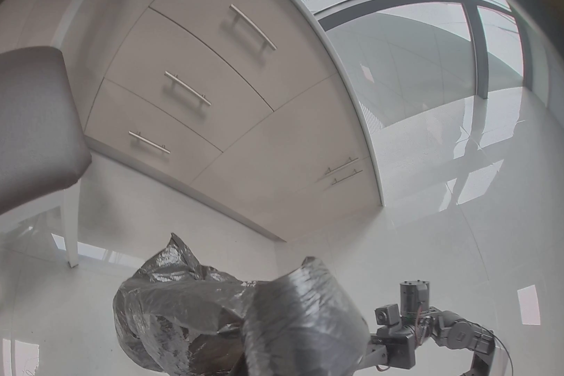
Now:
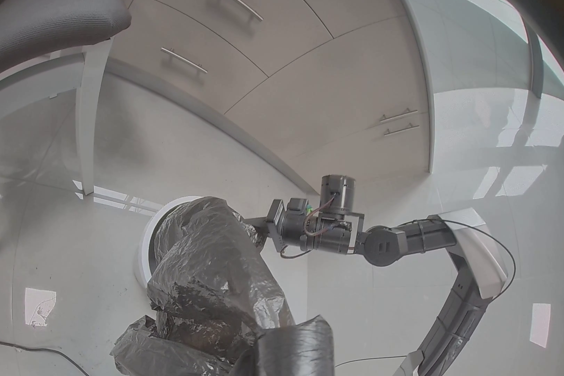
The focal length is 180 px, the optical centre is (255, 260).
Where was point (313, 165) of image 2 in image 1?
[274, 218]
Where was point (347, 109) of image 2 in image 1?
[295, 169]
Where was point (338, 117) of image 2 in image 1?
[289, 177]
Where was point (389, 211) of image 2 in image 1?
[349, 247]
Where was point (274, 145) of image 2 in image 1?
[237, 206]
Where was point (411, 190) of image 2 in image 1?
[367, 226]
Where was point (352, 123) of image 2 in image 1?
[301, 179]
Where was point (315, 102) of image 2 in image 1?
[266, 168]
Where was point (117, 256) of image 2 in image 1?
[102, 321]
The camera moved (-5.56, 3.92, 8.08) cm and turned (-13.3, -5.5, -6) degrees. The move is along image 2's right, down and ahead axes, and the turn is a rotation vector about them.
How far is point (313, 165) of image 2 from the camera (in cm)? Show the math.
Same point in image 1: (274, 218)
Lens distortion: too large to triangulate
Estimated depth ≈ 82.2 cm
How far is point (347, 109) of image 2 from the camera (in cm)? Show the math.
Same point in image 1: (295, 169)
Lens distortion: too large to triangulate
Estimated depth ≈ 46.7 cm
